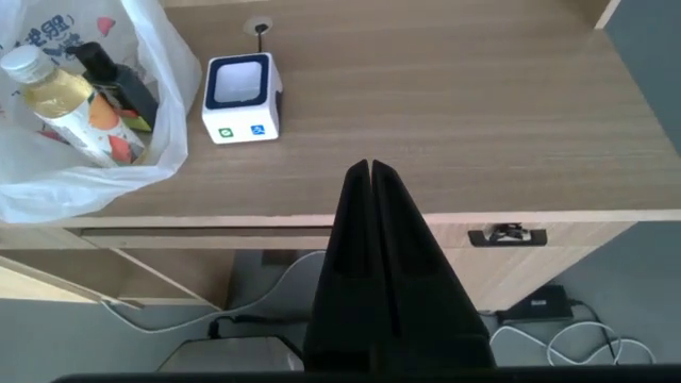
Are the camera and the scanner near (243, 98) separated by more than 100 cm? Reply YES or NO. NO
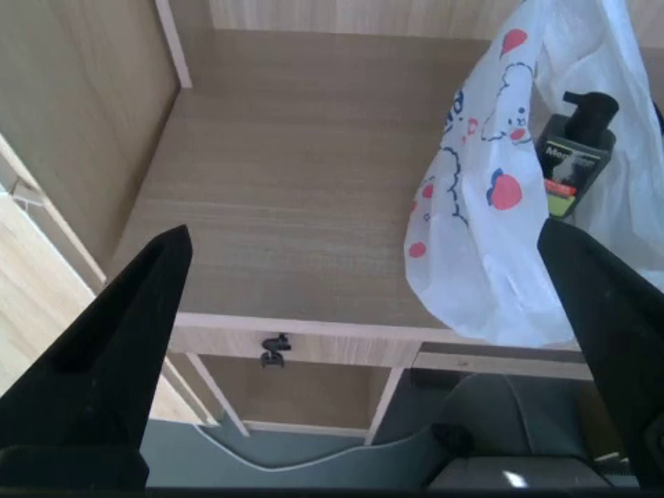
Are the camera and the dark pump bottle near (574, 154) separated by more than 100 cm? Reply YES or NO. NO
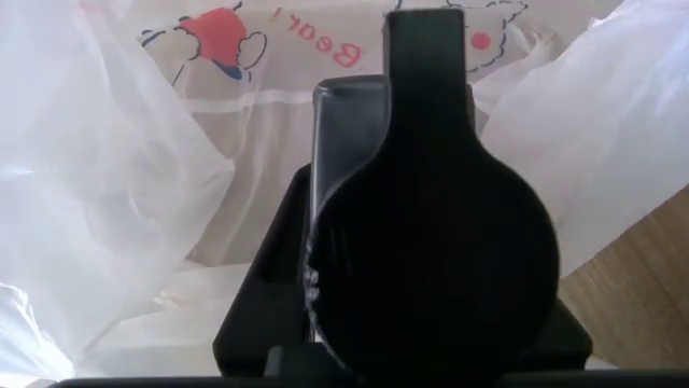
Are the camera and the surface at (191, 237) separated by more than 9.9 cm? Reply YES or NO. YES
